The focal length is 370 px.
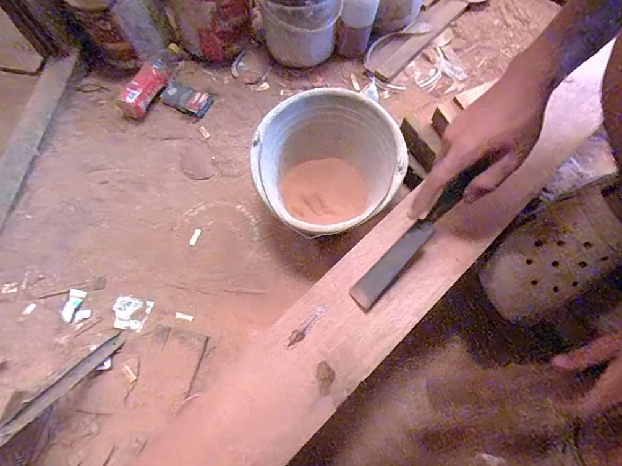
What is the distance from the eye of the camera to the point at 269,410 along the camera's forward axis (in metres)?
0.391

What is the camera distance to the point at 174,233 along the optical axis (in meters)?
0.735

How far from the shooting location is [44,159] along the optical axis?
0.769 m

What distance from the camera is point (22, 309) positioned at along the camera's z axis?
67.5 cm

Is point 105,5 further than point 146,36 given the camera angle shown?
No

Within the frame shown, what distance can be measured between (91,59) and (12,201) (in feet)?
1.202

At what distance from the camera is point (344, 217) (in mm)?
736

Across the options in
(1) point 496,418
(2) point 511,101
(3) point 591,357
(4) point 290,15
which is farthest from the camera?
(4) point 290,15

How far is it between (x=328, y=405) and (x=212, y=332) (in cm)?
31.7

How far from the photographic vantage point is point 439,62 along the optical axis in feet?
2.789

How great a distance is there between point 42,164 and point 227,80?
427 millimetres

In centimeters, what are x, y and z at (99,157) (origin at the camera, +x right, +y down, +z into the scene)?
(-45.3, -16.2, 79.8)

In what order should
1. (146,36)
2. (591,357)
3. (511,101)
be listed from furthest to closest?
(146,36), (591,357), (511,101)

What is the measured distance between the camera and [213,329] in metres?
0.642

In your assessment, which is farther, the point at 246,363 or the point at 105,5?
the point at 105,5

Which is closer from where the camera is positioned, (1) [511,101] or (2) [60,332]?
(1) [511,101]

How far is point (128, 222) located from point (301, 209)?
0.350 m

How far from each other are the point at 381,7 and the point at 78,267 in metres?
0.813

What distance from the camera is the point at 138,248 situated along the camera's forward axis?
2.368 feet

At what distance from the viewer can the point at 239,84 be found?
0.851 metres

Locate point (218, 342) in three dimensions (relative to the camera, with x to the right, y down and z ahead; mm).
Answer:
(-157, 187, 632)

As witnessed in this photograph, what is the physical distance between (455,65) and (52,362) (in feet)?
3.288

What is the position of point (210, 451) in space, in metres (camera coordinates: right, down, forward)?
(-0.103, 0.225, 0.383)
